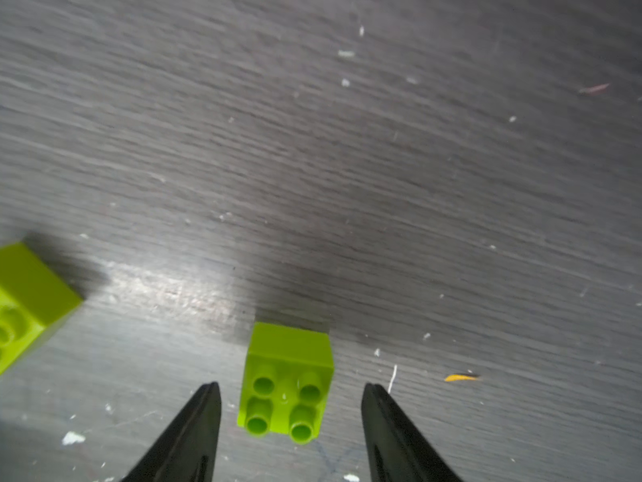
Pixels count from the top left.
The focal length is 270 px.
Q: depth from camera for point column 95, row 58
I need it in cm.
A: About 8.2 centimeters
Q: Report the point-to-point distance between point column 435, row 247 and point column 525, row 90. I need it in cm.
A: About 5.5 centimeters
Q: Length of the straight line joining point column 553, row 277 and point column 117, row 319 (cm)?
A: About 17.7 centimeters
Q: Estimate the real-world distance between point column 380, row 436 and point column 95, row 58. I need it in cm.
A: About 13.9 centimeters
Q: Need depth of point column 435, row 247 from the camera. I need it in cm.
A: About 10.8 centimeters
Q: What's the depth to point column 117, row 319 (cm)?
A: About 10.6 centimeters
